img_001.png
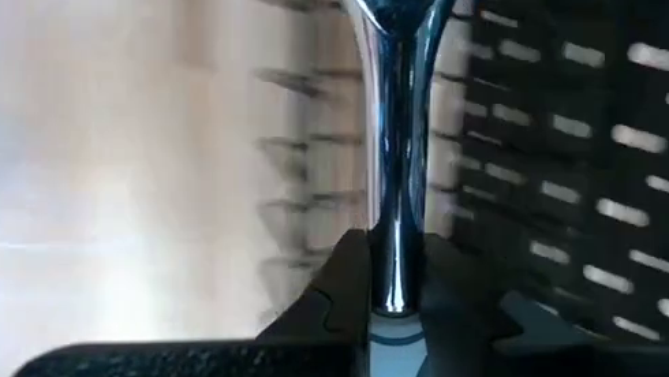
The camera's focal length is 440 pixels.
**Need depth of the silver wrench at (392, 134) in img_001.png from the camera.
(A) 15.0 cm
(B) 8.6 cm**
(B) 8.6 cm

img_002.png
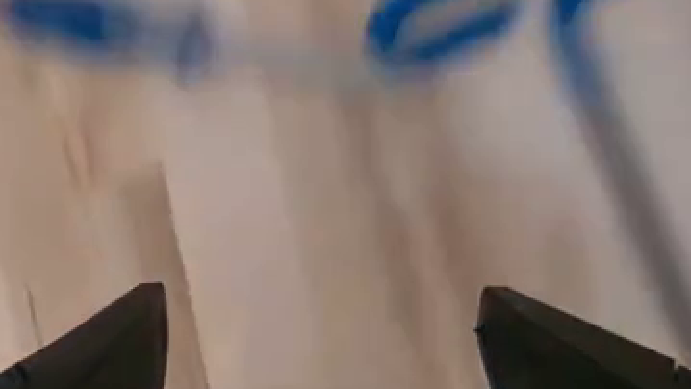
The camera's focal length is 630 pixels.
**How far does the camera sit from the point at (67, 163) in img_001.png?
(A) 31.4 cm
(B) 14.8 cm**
(B) 14.8 cm

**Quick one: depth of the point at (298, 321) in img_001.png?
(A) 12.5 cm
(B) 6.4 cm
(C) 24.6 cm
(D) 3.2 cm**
(B) 6.4 cm

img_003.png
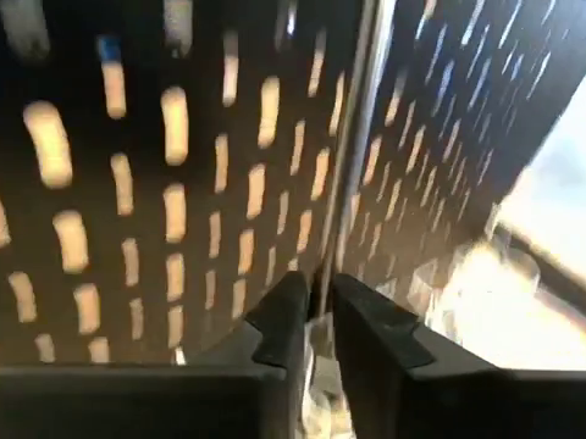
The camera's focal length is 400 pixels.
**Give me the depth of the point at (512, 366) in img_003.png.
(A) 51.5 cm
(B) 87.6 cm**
(A) 51.5 cm

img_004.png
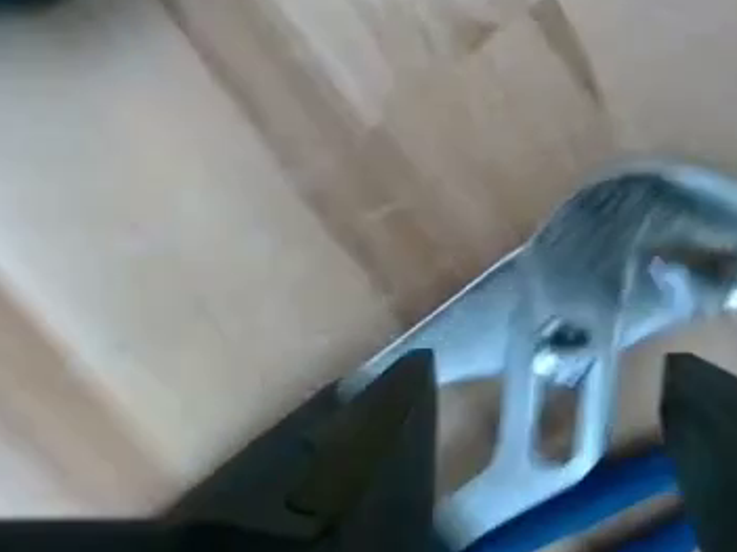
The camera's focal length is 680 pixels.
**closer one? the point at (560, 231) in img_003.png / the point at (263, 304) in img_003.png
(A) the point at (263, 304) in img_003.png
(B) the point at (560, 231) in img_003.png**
(A) the point at (263, 304) in img_003.png

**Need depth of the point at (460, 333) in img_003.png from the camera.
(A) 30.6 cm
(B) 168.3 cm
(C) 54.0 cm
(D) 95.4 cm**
(C) 54.0 cm

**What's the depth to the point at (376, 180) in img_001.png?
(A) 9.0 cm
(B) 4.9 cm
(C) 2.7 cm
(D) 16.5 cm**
(A) 9.0 cm

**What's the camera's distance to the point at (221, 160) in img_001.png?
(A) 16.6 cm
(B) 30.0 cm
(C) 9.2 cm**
(A) 16.6 cm

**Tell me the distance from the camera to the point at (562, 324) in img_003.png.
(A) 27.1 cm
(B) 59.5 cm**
(B) 59.5 cm

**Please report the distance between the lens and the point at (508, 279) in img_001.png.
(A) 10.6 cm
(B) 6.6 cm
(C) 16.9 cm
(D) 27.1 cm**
(C) 16.9 cm

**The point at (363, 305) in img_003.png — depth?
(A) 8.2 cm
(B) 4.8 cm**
(A) 8.2 cm

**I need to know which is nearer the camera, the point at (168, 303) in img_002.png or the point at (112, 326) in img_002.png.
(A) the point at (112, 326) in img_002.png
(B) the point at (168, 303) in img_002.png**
(A) the point at (112, 326) in img_002.png

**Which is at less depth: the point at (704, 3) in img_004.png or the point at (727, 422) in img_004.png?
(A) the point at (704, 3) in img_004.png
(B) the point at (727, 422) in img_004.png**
(B) the point at (727, 422) in img_004.png

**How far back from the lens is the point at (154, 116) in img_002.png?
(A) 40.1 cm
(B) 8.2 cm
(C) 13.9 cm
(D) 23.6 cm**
(D) 23.6 cm

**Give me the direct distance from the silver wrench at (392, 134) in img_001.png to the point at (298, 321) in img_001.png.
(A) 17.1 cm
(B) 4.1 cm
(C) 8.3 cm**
(B) 4.1 cm

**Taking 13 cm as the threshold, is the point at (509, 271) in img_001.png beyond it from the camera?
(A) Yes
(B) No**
(A) Yes

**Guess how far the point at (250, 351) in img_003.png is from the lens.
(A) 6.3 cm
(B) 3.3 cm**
(A) 6.3 cm

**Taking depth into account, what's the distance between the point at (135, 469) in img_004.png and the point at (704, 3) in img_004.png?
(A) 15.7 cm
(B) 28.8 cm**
(A) 15.7 cm

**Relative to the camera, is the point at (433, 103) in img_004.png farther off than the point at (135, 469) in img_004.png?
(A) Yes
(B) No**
(B) No

